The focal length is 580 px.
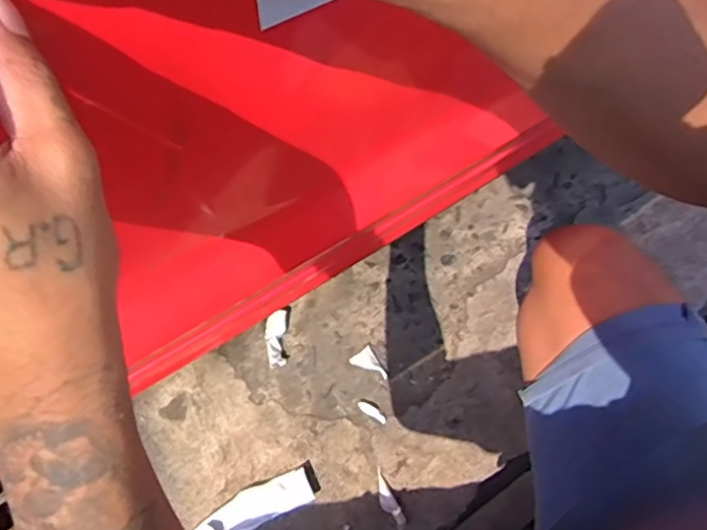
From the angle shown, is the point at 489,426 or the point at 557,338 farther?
the point at 489,426

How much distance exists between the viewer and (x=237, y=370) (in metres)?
0.791

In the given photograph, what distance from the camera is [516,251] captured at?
2.873 feet

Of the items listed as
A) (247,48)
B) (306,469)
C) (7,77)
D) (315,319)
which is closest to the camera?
(7,77)

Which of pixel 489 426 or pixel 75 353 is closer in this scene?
pixel 75 353

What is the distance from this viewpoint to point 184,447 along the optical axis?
0.748m

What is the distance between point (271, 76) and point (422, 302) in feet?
1.875

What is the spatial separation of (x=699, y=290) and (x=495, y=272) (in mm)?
296

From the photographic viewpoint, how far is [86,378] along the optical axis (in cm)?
19.3

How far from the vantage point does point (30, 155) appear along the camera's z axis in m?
0.176

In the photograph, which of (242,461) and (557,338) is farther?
(242,461)

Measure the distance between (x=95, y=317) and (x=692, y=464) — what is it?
46.7 centimetres

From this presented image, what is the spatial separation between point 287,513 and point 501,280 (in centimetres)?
42.8

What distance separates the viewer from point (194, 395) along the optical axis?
77.5cm

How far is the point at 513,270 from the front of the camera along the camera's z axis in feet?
2.795

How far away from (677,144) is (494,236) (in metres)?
0.639

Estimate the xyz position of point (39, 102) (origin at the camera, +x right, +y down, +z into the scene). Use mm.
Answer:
(-99, -51, 184)

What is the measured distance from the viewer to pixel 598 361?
50.6 cm

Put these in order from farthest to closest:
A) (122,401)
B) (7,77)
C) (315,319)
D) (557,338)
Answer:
(315,319)
(557,338)
(122,401)
(7,77)

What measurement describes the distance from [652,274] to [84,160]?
53.1cm

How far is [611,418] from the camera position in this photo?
1.613ft

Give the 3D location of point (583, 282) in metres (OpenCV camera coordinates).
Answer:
(0.215, 0.017, 0.545)

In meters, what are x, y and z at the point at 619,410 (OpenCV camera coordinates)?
(0.222, 0.122, 0.489)
